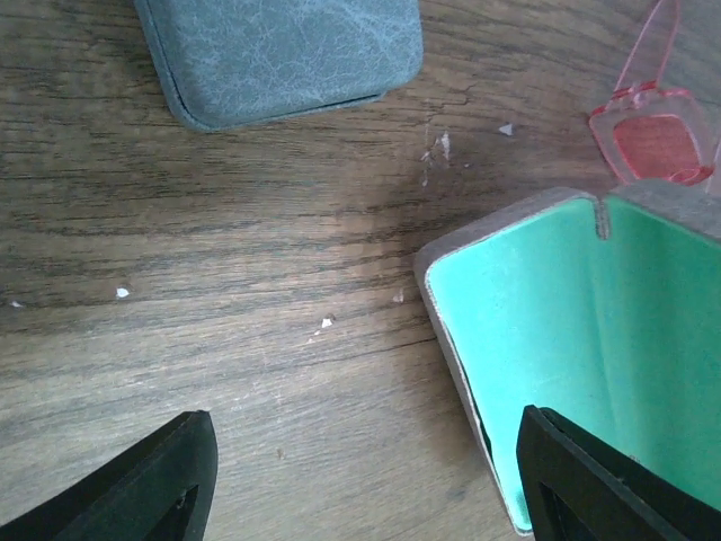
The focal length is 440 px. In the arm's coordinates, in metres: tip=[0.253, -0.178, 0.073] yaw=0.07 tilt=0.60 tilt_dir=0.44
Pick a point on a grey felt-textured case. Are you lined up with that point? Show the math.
Grey felt-textured case: at (239, 62)
Going straight down, the gripper lands at: (259, 338)
Error right in the picture ≈ -0.012 m
Error up in the picture ≈ 0.080 m
Picture right, in the arm's axes = (cos(yaw), sin(yaw)) = (cos(0.07), sin(0.07)) = (0.998, 0.070)
Picture up, in the arm's axes = (-sin(yaw), cos(yaw)) = (-0.070, 0.998)
Move = error right × picture right + error up × picture up = -0.012 × (0.998, 0.070) + 0.080 × (-0.070, 0.998) = (-0.018, 0.079) m
Goal = tip + move = (0.253, -0.178) + (-0.018, 0.079) = (0.235, -0.099) m
Distance to move = √((-0.018)² + 0.079²) = 0.081 m
Lined up (within 0.02 m)? 0.081 ≥ 0.02, so no
